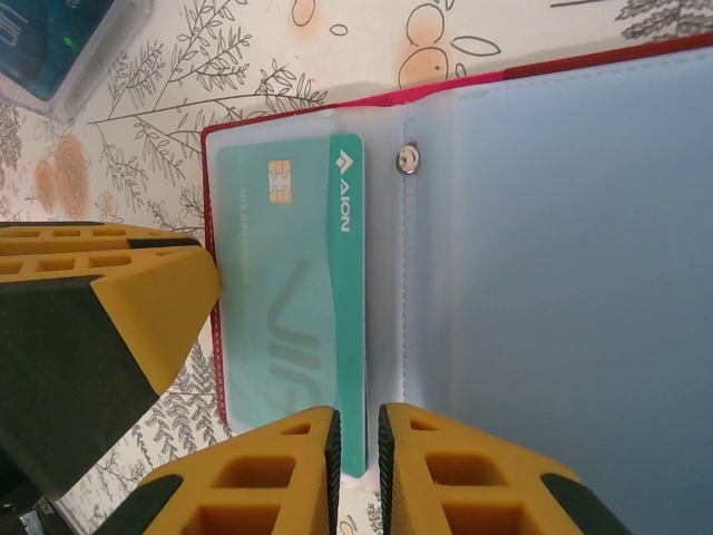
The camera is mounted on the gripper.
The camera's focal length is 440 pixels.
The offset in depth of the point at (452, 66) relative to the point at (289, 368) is -3.0 cm.
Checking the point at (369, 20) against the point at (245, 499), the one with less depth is the point at (245, 499).
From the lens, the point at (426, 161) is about 10.1 cm away.
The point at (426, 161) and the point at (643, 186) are 4.4 cm apart.
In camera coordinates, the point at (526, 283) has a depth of 9.1 cm.
